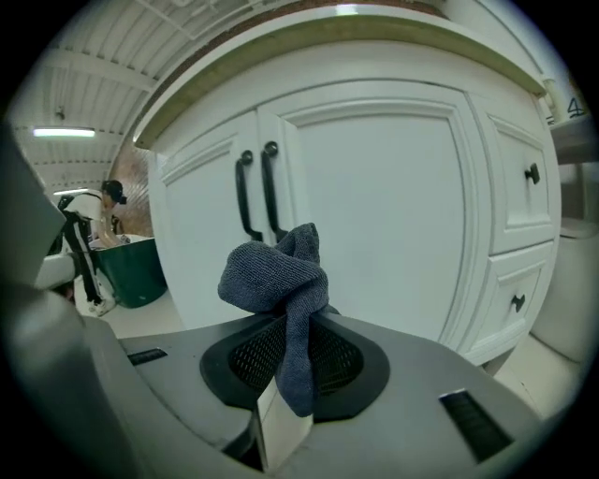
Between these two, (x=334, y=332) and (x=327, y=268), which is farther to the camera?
(x=327, y=268)

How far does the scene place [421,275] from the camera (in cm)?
14.1

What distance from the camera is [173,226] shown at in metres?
0.247

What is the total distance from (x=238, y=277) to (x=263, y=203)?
11.7 centimetres

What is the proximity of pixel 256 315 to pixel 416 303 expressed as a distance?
20.0 cm

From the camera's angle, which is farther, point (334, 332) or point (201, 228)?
point (201, 228)

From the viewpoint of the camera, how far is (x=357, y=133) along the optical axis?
0.134 metres

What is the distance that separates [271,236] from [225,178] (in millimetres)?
119

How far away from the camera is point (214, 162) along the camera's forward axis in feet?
0.632

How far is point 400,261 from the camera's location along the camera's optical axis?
0.484ft

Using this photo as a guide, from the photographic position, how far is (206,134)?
184 mm

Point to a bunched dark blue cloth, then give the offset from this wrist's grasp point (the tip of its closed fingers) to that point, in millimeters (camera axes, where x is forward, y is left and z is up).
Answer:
[279, 281], offset (-17, 6, 25)

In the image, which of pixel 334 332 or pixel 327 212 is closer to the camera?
pixel 334 332

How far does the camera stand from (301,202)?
0.167m

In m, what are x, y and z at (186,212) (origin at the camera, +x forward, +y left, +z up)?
(0.228, 0.215, 0.049)

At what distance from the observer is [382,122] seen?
0.122 metres

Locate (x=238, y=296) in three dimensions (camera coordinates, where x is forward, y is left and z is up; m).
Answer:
(0.085, 0.040, -0.038)

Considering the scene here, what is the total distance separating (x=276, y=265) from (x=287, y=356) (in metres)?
0.072
